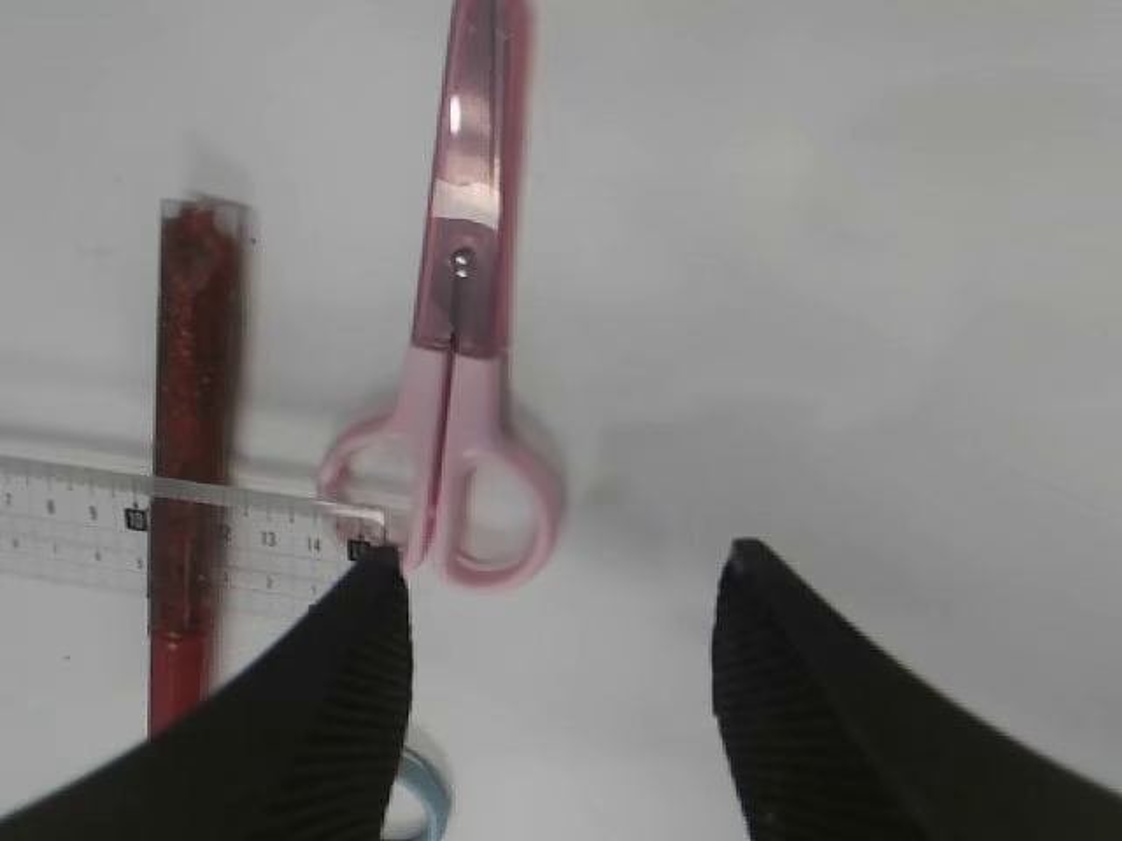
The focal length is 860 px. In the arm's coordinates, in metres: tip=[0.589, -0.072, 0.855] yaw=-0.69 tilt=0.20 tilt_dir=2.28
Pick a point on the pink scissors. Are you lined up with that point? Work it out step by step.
Pink scissors: at (446, 419)
Where the gripper would land: (610, 397)
Gap right in the image ≈ -0.035 m
Gap up in the image ≈ -0.007 m
Image right, in the arm's axes = (cos(yaw), sin(yaw)) = (cos(-0.69), sin(-0.69)) = (0.771, -0.637)
Image up, in the arm's axes = (-sin(yaw), cos(yaw)) = (0.637, 0.771)
Move = gap right * image right + gap up * image up = -0.035 * (0.771, -0.637) + (-0.007) * (0.637, 0.771) = (-0.031, 0.017) m
New position = tip + move = (0.589, -0.072) + (-0.031, 0.017) = (0.558, -0.055) m
Length of the move = sqrt((-0.031)^2 + 0.017^2) = 0.035 m
Lined up (within 0.02 m)? 0.035 >= 0.02, so no
